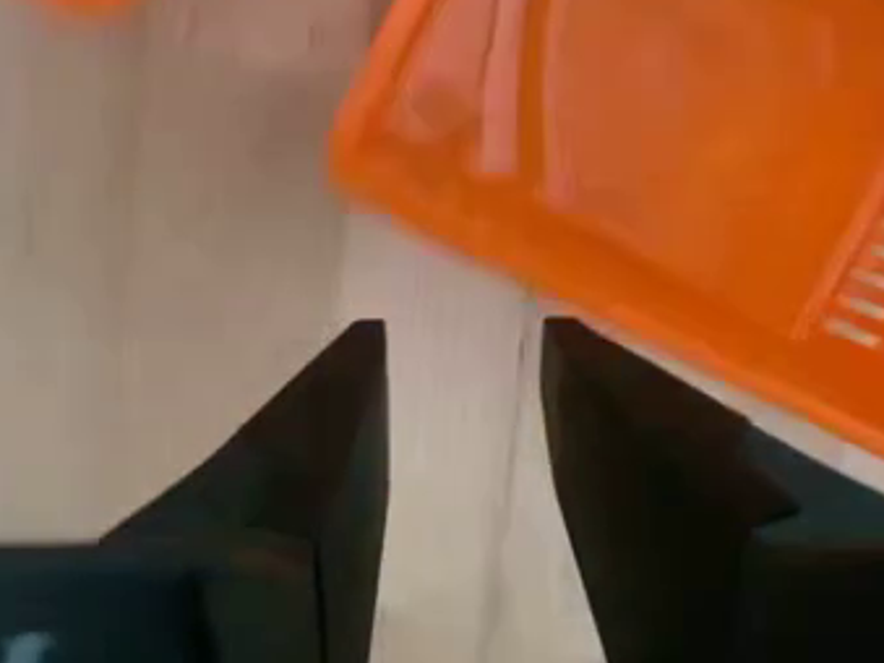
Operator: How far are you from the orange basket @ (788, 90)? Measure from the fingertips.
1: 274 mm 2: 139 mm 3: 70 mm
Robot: 2
